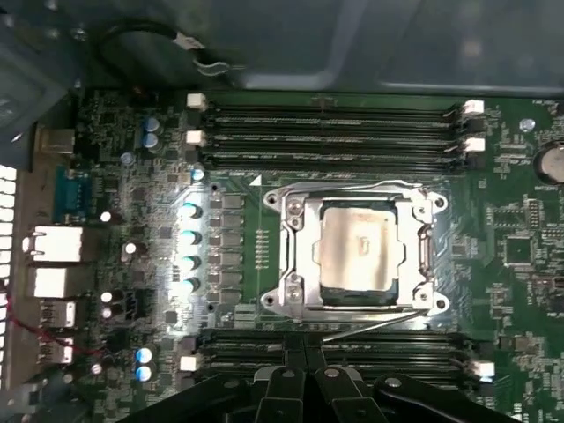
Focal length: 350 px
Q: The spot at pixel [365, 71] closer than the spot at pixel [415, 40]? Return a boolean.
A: false
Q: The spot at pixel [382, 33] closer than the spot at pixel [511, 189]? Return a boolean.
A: true
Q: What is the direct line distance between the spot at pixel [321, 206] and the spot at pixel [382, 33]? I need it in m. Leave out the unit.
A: 0.087
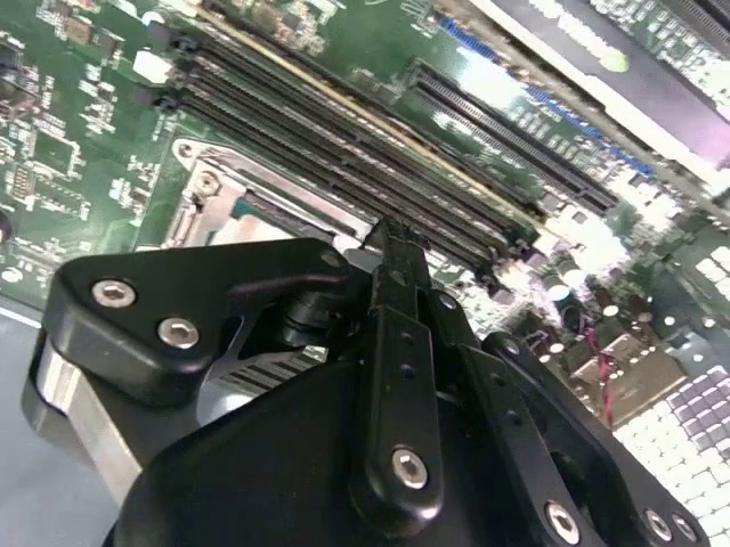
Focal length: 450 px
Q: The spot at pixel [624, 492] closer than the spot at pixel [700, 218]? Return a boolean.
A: true
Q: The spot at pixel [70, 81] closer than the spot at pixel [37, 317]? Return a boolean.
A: true
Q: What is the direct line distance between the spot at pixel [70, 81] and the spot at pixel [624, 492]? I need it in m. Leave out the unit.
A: 0.202
